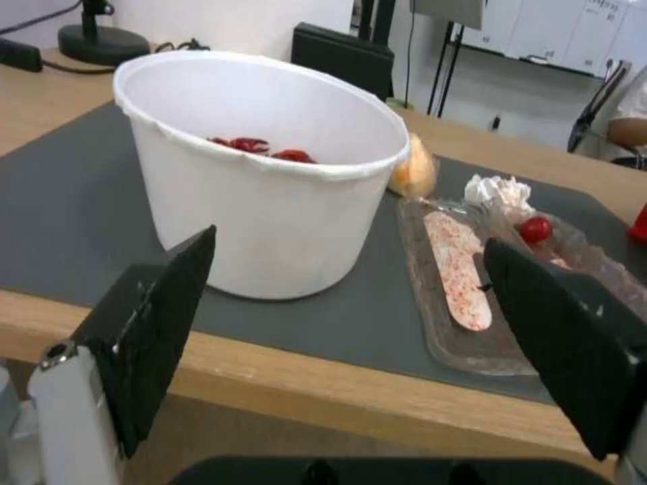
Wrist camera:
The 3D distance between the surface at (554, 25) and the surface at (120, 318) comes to 341.7 centimeters.
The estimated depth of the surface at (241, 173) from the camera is 18.0 centimeters.
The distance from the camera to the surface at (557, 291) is 8.4 centimeters.
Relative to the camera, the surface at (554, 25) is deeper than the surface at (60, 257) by 235.9 centimeters.
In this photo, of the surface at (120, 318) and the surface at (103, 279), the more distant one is the surface at (103, 279).
